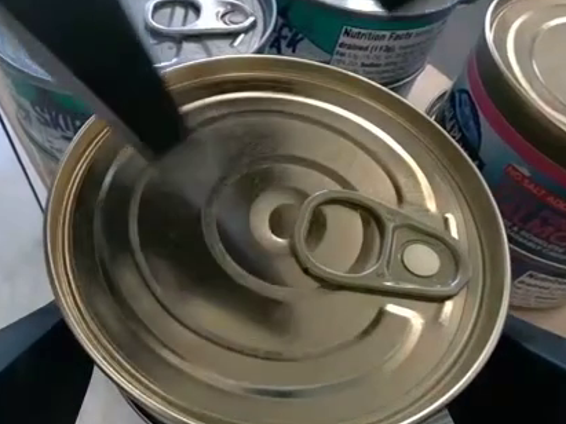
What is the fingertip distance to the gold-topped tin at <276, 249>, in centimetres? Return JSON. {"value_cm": 3.4}
